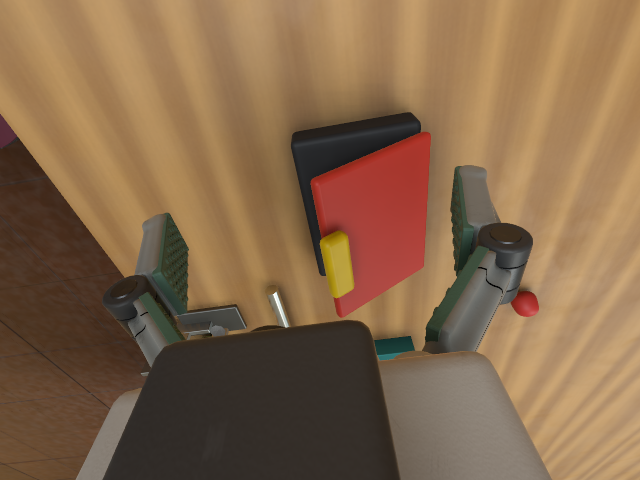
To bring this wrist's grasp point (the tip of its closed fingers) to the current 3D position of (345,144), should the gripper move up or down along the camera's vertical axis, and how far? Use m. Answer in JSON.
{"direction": "up", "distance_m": 0.050}

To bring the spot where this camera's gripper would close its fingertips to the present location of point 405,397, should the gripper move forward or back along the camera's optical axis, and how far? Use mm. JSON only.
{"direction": "back", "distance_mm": 104}

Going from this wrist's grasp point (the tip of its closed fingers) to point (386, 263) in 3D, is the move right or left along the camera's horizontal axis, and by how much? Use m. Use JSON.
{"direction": "right", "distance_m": 0.055}

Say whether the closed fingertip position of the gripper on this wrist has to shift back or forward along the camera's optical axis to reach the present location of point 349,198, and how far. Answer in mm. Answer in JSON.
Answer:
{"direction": "forward", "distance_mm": 30}

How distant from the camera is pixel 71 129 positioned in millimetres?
226

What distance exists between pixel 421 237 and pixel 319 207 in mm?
106

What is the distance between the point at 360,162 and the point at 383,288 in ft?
0.372

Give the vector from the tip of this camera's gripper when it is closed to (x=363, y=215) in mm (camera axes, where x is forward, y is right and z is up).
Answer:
(43, 32, 1)

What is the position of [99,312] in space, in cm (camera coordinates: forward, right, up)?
(147.2, -104.7, -34.4)

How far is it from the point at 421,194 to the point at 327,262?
8.8 cm

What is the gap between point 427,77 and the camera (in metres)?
0.212

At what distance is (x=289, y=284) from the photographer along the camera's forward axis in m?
0.329

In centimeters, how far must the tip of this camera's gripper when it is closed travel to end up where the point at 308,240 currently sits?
13.8

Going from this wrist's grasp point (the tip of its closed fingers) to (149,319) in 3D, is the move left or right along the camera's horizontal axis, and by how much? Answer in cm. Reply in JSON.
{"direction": "left", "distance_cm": 5.0}

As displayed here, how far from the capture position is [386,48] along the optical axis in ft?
0.661

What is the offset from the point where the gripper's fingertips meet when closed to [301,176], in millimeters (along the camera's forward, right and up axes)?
(69, -9, 31)

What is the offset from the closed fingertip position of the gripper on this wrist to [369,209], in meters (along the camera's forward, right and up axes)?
(0.043, 0.036, 0.005)

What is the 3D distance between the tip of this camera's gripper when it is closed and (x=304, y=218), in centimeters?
12.2

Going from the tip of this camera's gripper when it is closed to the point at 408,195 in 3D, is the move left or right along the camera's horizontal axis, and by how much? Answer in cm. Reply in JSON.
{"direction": "right", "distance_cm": 6.6}

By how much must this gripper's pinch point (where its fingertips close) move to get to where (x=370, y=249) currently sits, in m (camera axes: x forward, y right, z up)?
(0.063, 0.040, -0.022)
